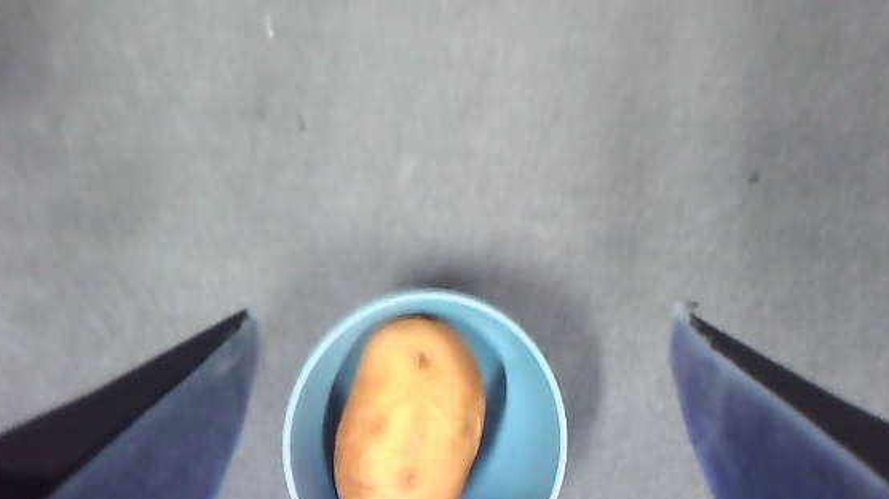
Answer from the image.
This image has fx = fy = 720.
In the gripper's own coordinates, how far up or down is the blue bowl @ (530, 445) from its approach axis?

down by 6.0 inches

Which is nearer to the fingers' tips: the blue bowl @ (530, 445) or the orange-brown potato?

orange-brown potato

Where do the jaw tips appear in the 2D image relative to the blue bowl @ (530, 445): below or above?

above

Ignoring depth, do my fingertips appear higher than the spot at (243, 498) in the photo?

yes

